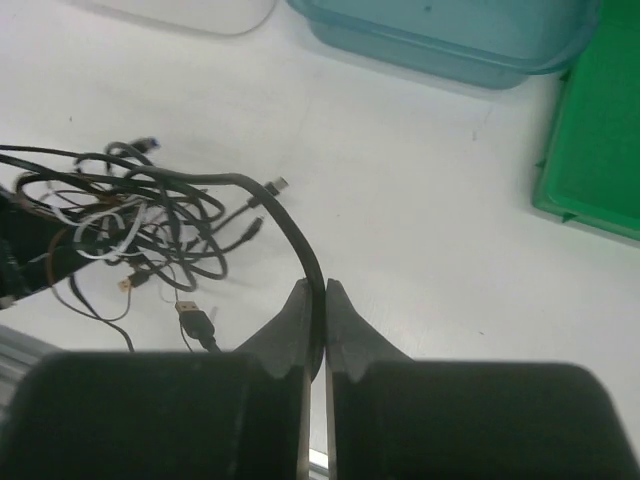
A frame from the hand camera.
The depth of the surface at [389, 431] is 0.03 metres.
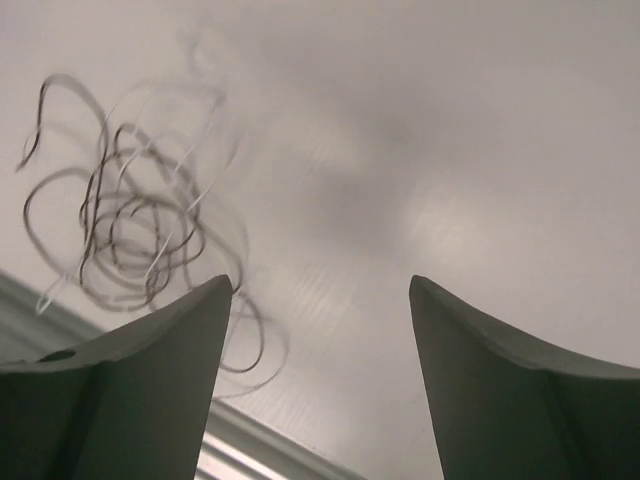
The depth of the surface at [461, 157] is 0.27 metres.
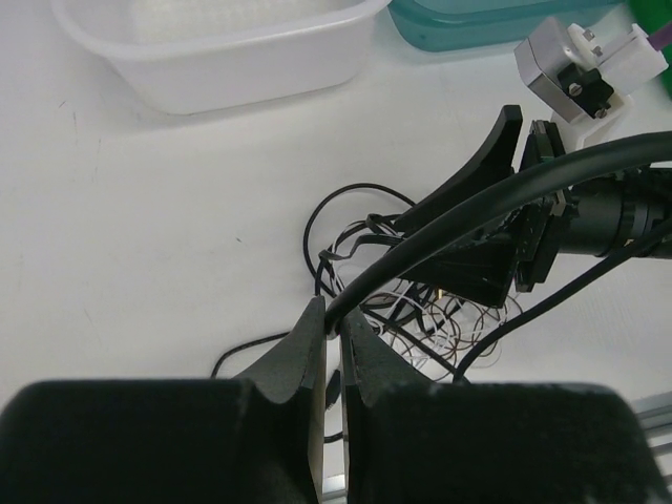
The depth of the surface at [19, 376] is 0.43 metres.
